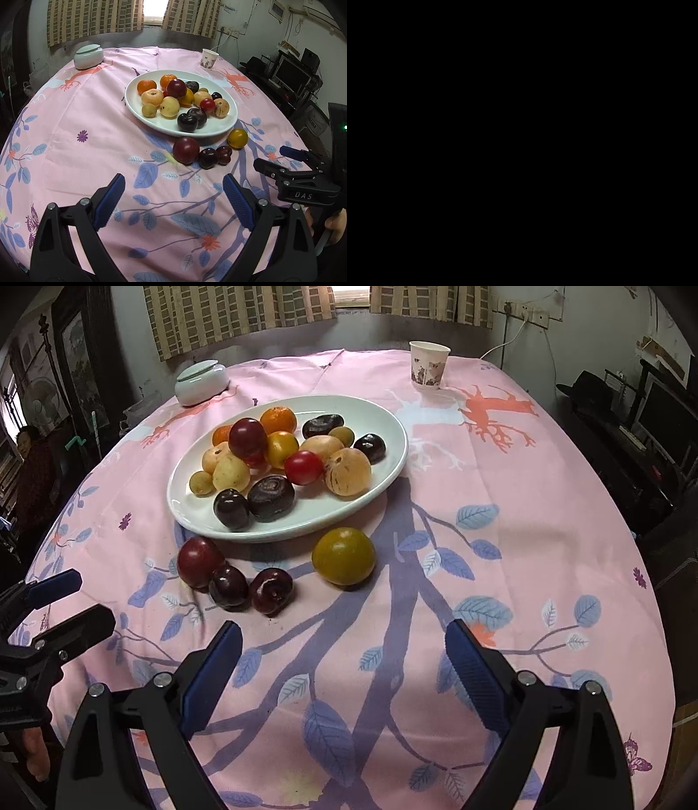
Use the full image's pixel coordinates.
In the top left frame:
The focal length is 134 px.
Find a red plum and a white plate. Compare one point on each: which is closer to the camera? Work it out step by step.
Red plum: pixel (186, 149), depth ~ 18.8 cm
White plate: pixel (225, 128), depth ~ 23.4 cm
Compare the depths: 18.8 < 23.4
Answer: red plum
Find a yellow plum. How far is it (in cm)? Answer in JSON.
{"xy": [238, 138], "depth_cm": 22.7}
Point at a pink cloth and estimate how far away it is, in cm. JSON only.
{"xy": [86, 121], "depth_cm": 23.1}
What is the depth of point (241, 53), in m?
1.10
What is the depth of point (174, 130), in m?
0.24
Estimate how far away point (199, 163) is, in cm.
20.1
